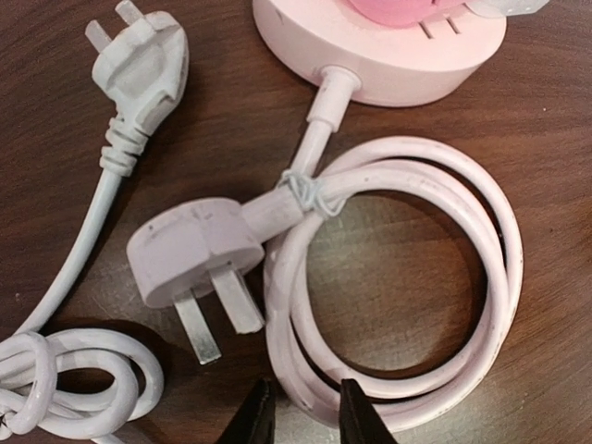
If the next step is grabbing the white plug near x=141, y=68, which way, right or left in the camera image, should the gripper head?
left
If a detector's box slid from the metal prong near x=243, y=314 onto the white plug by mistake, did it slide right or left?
left
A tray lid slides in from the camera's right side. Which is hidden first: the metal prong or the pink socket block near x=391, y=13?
the pink socket block
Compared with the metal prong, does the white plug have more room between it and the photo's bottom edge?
yes
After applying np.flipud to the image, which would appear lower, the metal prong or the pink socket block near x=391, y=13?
the pink socket block
